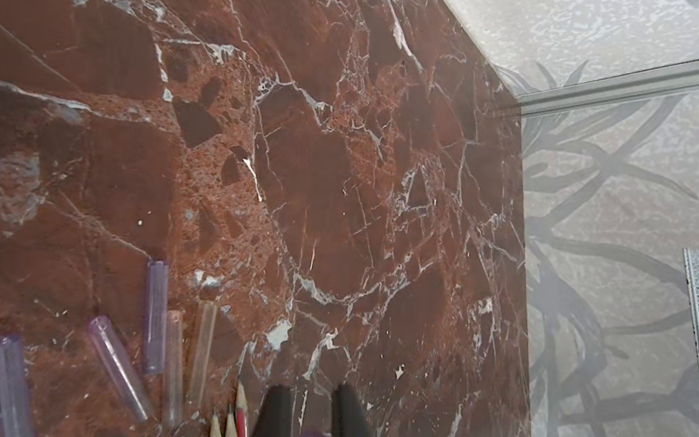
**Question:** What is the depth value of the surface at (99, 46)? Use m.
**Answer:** 0.181 m

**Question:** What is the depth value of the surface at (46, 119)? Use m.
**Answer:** 0.164 m

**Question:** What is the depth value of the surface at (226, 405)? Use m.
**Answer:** 0.241 m

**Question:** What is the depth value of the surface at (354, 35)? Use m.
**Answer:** 0.356 m

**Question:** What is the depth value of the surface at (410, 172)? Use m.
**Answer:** 0.429 m

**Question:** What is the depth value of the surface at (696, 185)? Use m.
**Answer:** 0.706 m

